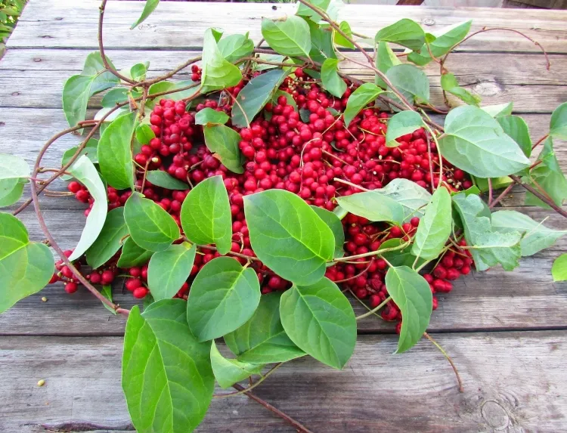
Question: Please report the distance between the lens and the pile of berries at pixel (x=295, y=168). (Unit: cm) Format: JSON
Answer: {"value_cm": 59.2}

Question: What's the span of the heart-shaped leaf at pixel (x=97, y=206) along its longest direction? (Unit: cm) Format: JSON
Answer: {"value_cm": 8.6}

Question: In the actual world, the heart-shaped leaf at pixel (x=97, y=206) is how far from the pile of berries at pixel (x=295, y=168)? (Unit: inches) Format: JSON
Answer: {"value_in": 8.4}

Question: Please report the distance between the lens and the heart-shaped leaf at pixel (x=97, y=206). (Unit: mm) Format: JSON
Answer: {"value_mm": 501}

